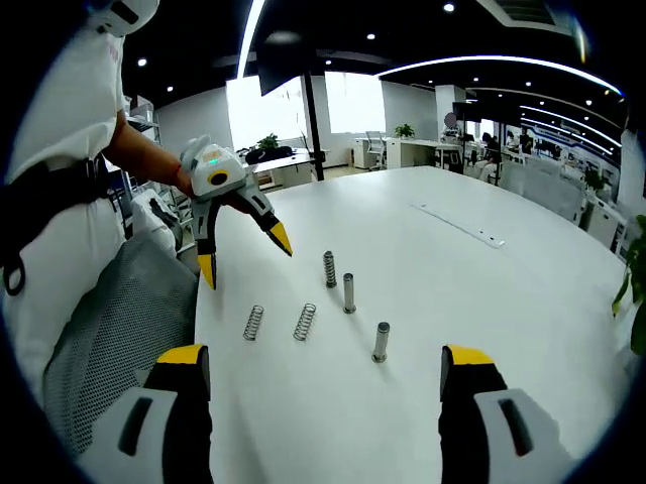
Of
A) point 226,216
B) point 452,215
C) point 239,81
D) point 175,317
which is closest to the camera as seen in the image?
point 175,317

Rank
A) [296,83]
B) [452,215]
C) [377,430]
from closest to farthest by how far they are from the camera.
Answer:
[377,430] < [452,215] < [296,83]

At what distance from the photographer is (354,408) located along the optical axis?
0.162 m

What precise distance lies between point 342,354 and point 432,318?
126mm

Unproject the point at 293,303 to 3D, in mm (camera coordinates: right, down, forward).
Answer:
(-48, 76, 300)

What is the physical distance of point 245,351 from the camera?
231 mm

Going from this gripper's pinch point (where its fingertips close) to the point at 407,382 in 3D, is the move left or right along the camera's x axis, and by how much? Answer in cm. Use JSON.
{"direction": "right", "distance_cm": 7.9}

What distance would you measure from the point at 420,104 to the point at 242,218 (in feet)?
21.419

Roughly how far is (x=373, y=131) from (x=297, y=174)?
2.902 metres

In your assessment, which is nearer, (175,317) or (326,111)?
(175,317)

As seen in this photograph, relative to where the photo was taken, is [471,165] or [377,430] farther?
[471,165]

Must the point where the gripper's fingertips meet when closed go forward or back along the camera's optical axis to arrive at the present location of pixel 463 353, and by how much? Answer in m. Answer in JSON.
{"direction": "back", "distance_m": 0.047}

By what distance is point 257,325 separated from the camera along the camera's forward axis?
0.266m

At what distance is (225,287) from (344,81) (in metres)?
5.526

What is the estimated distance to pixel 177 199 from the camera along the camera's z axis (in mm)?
2601

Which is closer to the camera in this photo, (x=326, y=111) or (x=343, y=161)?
(x=326, y=111)

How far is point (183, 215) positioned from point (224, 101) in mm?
2606

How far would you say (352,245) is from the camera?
0.419 metres

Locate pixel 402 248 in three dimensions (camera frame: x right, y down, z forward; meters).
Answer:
(0.145, -0.004, 0.392)

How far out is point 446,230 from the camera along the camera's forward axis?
0.434 meters

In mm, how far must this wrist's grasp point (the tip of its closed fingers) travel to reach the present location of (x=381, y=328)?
72

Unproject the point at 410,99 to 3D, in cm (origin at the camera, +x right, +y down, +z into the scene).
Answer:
(236.0, -426.5, 455.8)

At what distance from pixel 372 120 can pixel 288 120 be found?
2.184 m

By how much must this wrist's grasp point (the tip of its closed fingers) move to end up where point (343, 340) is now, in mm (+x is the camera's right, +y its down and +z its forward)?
(16, 45, 112)

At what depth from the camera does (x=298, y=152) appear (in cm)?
232.6

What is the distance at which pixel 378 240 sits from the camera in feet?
1.402

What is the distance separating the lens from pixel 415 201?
60.0 centimetres
